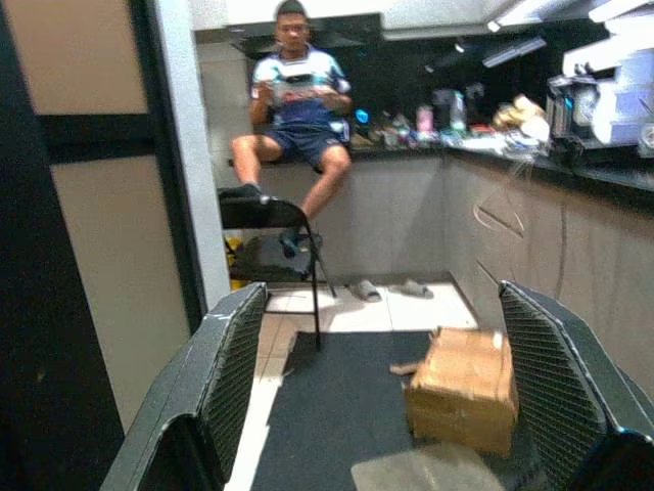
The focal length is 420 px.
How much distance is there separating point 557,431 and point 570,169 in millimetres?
1039

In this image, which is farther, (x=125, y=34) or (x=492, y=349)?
(x=492, y=349)

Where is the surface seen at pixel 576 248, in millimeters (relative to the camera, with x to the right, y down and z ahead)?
(579, 9, 979)

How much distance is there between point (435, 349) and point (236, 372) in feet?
4.324

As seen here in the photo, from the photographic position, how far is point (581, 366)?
0.074 m

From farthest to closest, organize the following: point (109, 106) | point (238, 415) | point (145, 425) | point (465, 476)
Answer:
point (465, 476) → point (109, 106) → point (238, 415) → point (145, 425)

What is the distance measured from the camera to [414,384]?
46.94 inches

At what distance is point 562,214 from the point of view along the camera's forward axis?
40.65 inches

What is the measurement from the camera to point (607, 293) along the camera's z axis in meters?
0.874

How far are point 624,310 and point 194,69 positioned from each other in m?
1.126

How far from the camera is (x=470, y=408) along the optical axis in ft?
3.679

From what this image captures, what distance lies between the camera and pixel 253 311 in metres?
0.102

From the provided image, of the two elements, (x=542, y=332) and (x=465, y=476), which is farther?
(x=465, y=476)

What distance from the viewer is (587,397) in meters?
0.072

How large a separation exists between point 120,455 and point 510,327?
0.304 ft

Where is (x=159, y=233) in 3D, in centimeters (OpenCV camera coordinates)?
(-39.0, -2.4, 95.2)

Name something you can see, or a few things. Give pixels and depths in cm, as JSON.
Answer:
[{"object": "cardboard box", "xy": [462, 387], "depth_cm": 114.6}]

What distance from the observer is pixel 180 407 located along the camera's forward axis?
0.224 feet
